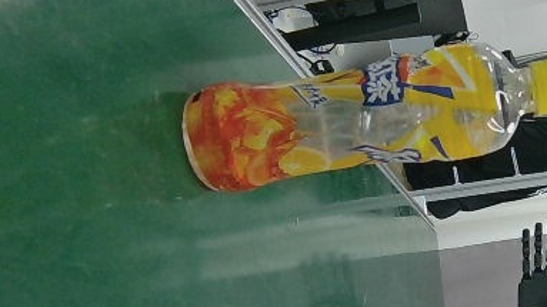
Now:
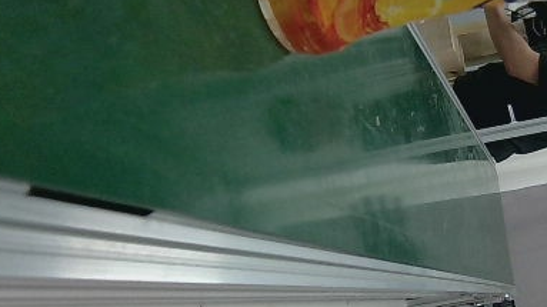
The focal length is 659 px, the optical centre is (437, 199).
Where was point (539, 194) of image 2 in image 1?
[478, 253]
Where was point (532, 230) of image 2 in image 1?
[470, 287]
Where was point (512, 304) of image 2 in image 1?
out of view
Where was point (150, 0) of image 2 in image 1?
[99, 188]
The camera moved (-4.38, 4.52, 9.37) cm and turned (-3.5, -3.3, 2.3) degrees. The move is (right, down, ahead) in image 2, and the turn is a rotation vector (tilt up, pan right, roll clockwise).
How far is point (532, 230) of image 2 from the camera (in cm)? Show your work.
Same point in image 1: (470, 287)
Lens distortion: small
Without the rotation = (470, 287) rotated by (3.5, 3.3, -2.3) degrees = (511, 244)
Parallax in x = 511 − 532 = -21 px
Pixels from centre = 511 − 437 = 74 px
Depth = (focal length × move right − pixels from centre × move ahead) / parallax = (659 × (-4.38) − 74 × 9.37) / (-21) = (-2886.42 − 693.38) / (-21) = -3579.8 / (-21) = 170.5 cm
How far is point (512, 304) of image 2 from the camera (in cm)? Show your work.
Same point in image 1: out of view, so can't triangulate
Estimated depth ≈ 142.6 cm
